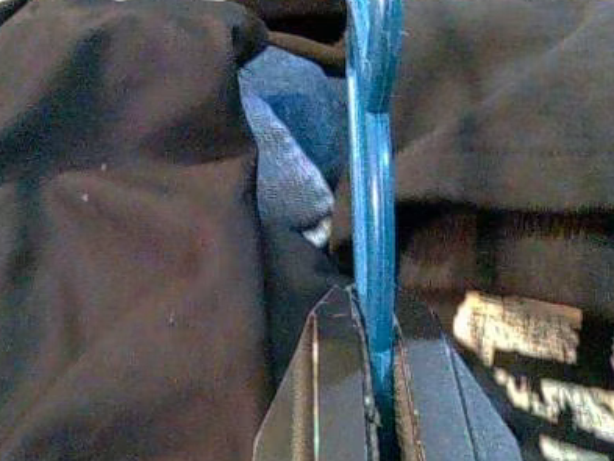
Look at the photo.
Question: How far from the camera would you say the spot at column 369, row 67 is in cm? Leave out the unit.
Answer: 8.6

Question: Would you say the spot at column 197, row 158 is behind the spot at column 571, row 425, depth-wise, from the camera's view? (yes/no)
Answer: Yes

Question: Is it the case that the black garment located at column 97, row 258 is closer to the camera than the spot at column 194, row 380? (yes/no)
Answer: No

Question: Does the spot at column 116, row 133 lie beyond 7 cm of the camera? (yes/no)
Answer: Yes

